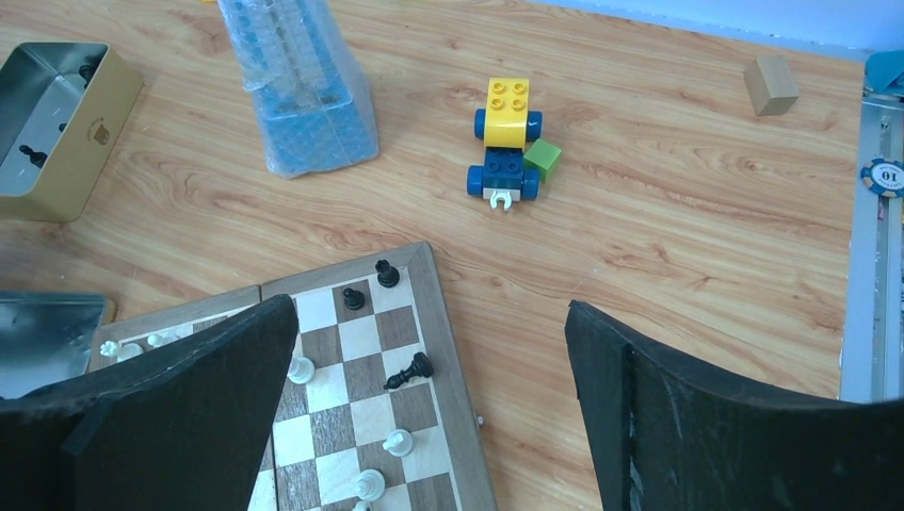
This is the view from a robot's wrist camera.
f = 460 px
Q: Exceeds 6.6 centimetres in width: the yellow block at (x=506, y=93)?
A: No.
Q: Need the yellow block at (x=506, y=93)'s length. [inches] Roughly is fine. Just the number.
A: 2
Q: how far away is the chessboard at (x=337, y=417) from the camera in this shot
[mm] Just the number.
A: 328
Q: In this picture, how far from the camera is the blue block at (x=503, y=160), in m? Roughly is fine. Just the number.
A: 0.38
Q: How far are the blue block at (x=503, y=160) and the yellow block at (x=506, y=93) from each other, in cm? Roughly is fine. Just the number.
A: 5
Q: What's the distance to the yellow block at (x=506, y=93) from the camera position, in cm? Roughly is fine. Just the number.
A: 36
